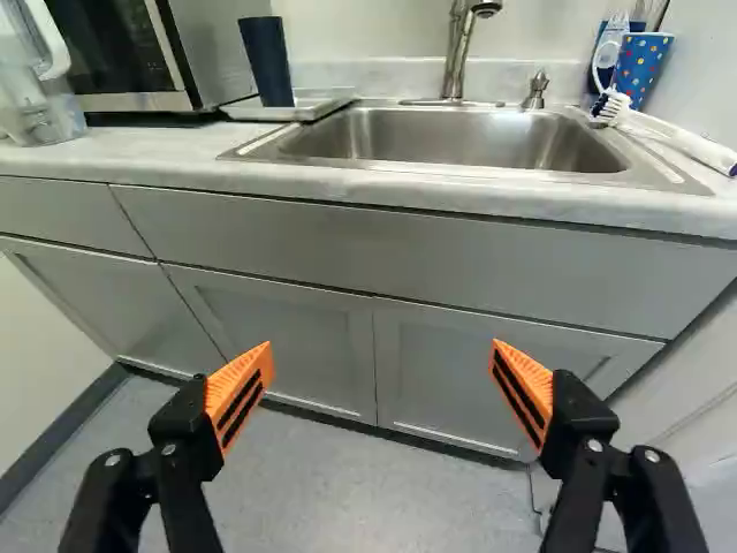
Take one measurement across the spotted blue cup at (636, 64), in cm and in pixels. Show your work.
Physical size ~ 8.7 cm
Edges: (618, 57), (659, 74)
Size in the image = sqrt((659 - 618)**2 + (74 - 57)**2) = 44 px
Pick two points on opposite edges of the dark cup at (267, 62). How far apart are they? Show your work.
Physical size ~ 7.6 cm
Edges: (251, 65), (287, 59)
Size in the image = sqrt((287 - 251)**2 + (65 - 59)**2) = 36 px
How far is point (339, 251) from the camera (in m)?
0.428
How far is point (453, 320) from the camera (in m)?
0.475
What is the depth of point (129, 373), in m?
1.083
